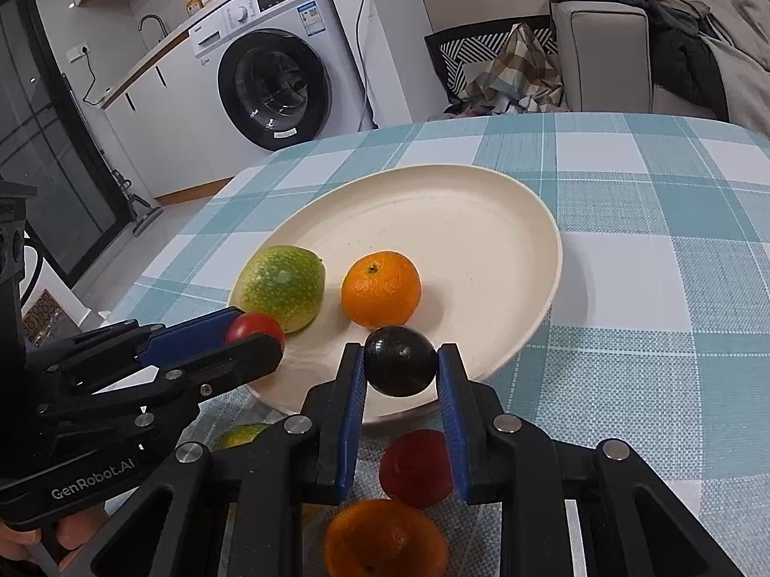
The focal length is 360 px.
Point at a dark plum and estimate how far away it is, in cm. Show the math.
Position in the image: (400, 361)
Edges: (400, 326), (400, 397)
Size in pixels = 397 - 326 = 71 px
True size ≈ 2.4 cm
Distance = focal length · true size / size in pixels = 360 · 2.4 / 71 = 12.2 cm
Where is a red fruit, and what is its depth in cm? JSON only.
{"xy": [415, 467], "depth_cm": 11.0}
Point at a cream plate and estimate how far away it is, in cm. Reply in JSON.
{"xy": [476, 227], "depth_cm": 22.6}
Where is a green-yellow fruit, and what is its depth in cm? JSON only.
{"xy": [280, 287], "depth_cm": 17.7}
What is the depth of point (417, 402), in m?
0.15
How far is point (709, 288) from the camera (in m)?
0.14
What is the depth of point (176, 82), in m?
1.26
